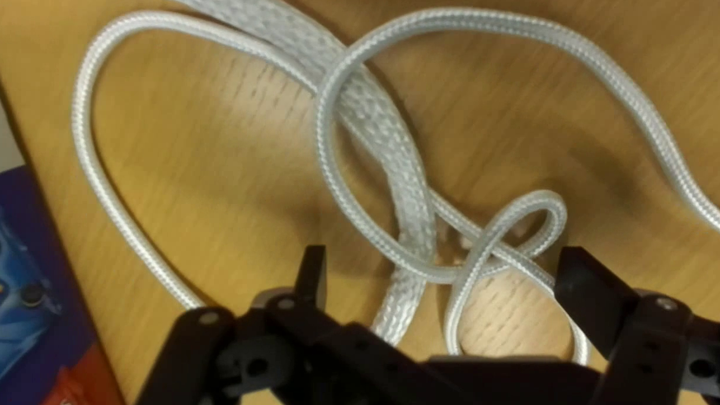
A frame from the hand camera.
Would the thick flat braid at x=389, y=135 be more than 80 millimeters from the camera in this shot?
yes
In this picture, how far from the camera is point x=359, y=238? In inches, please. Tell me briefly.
From the lens, point x=359, y=238 is about 6.7 inches away.
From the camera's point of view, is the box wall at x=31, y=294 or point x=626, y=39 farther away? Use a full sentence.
Between point x=626, y=39 and the box wall at x=31, y=294, the greater distance from the camera belongs to the box wall at x=31, y=294.
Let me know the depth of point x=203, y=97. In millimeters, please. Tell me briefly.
The distance between the lens and point x=203, y=97 is 159 millimeters.
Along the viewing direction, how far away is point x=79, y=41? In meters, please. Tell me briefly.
Point x=79, y=41 is at a depth of 0.157 meters.
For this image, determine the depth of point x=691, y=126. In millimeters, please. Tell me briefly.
The camera sees point x=691, y=126 at a depth of 143 millimeters.
